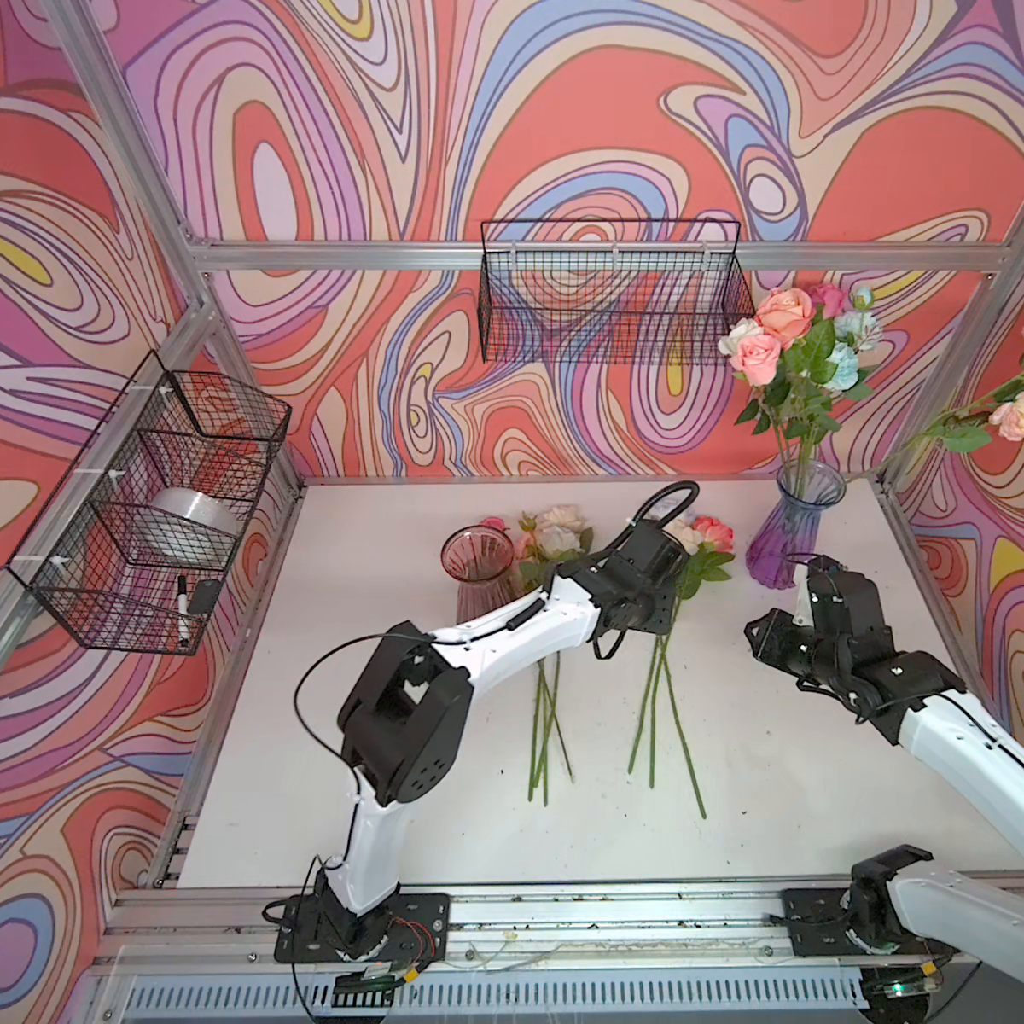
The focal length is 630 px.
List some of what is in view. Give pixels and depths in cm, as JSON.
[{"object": "salmon pink rose stem", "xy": [785, 314], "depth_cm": 77.9}, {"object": "hot pink rose stem", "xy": [831, 300], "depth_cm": 88.5}, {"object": "silver tape roll", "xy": [182, 510], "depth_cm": 74.7}, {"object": "aluminium base rail", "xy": [707, 951], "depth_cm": 73.8}]
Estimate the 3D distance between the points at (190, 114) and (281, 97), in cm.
11.9
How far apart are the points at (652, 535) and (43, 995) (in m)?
0.81
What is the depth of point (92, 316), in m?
0.75
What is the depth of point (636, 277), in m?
0.97
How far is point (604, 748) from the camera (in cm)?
89.7
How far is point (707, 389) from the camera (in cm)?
113.3
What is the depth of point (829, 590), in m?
0.64
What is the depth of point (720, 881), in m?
0.80
